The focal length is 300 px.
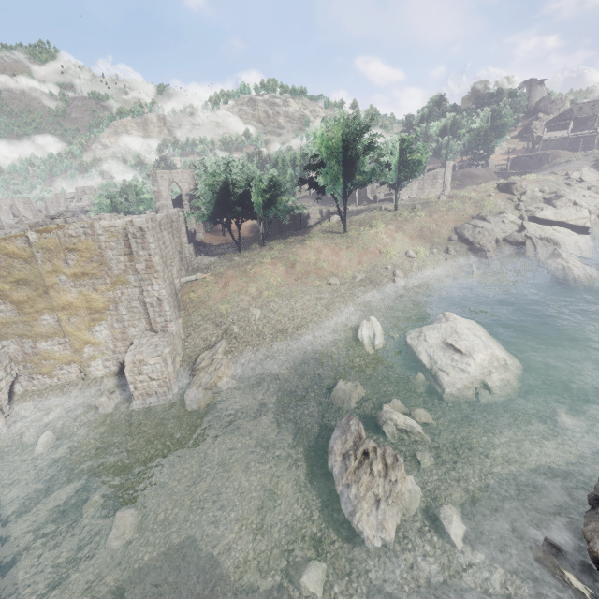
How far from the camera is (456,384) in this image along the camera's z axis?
15672 mm

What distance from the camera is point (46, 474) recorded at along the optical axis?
46.6 feet

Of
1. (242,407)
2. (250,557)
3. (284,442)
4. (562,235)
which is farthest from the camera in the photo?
(562,235)

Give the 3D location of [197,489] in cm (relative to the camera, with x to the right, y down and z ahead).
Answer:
(-429, 800, 1265)

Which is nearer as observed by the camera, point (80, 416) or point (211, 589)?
point (211, 589)

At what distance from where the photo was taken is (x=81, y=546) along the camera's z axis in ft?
37.0

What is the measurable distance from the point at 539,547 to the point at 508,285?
25636 mm

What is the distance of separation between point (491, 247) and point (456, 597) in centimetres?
3368

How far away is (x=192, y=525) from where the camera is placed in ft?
37.1

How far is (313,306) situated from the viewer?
81.9ft

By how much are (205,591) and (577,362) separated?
71.7ft

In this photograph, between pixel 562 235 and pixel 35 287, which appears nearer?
pixel 35 287

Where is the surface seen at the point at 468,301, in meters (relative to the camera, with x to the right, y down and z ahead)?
(14.66, 0.20, 25.98)

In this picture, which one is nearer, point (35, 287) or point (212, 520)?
point (212, 520)

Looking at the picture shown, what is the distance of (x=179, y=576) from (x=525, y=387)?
17.9 m

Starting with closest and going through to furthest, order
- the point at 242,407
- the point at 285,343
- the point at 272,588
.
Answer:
the point at 272,588 < the point at 242,407 < the point at 285,343

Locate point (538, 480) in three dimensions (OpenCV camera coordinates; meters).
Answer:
(8.76, 6.63, 10.97)

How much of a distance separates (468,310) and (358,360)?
39.3ft

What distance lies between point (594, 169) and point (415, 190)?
89.6 ft

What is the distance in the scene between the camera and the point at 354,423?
42.4 feet

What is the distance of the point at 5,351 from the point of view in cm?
1781

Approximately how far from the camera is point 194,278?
26.8 meters

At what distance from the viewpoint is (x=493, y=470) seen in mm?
11789
